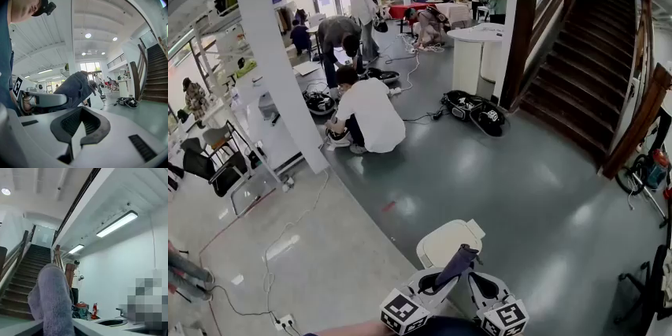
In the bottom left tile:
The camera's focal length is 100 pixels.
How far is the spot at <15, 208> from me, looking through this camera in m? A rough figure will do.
approx. 5.3 m
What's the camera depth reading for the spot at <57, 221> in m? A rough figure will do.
approx. 6.7 m
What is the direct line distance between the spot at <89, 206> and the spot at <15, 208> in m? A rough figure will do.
approx. 5.6 m
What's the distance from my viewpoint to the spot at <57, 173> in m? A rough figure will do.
approx. 4.8 m
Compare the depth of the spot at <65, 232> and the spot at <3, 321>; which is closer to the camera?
the spot at <3, 321>
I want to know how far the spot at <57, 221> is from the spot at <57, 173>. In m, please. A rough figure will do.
approx. 2.9 m
